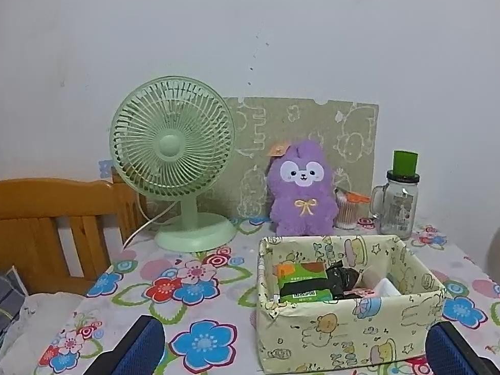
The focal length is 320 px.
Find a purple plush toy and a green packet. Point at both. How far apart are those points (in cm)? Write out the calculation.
Purple plush toy: at (300, 179), depth ≈ 64.5 cm
Green packet: at (303, 283), depth ≈ 33.1 cm
Gap across the image ≈ 16.0 cm
Depth gap = 64.5 − 33.1 = 31.4 cm
Straight-line distance = √(gap across the image² + depth gap²) = √(16.0² + 31.4²) = 35.2 cm
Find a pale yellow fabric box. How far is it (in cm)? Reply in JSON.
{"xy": [368, 331], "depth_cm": 30.4}
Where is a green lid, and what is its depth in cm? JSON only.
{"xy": [405, 160], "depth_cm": 61.3}
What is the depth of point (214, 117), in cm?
48.1
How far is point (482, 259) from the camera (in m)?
0.89
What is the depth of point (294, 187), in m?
0.64
